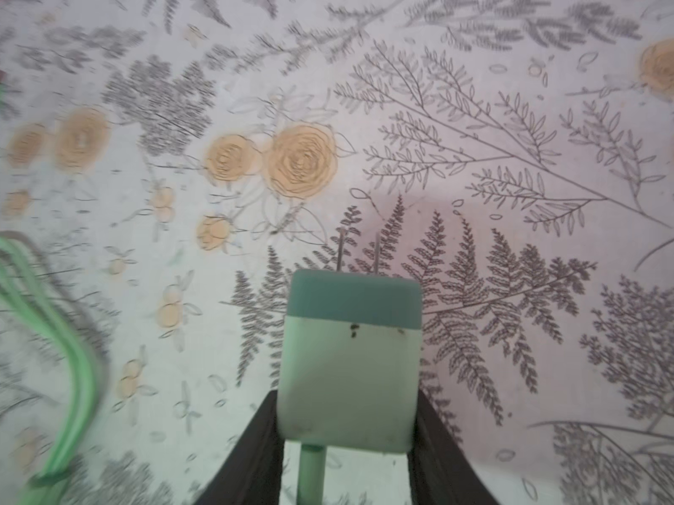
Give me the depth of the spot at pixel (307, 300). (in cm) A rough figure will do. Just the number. 8
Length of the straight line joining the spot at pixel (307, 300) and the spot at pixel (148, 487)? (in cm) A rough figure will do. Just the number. 13
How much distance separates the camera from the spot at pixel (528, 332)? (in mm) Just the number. 112
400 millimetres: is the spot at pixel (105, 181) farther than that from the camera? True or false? false
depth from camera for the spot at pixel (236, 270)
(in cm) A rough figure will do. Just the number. 14
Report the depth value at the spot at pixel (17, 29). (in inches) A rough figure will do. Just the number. 9
